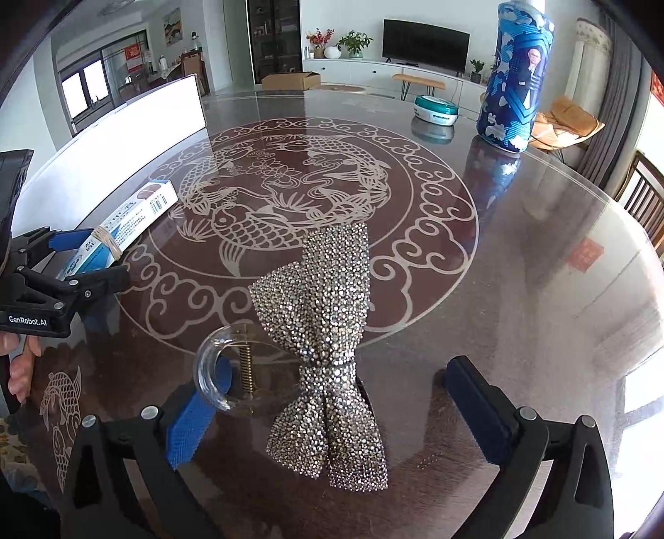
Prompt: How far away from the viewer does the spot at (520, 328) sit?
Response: 0.124 m

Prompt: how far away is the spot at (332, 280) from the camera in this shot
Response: 0.079 m

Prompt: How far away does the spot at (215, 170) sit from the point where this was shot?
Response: 0.228 m

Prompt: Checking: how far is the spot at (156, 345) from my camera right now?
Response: 0.119 m

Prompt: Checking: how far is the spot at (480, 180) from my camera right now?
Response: 0.217 m

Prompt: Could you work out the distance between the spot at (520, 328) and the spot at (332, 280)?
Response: 0.124 m

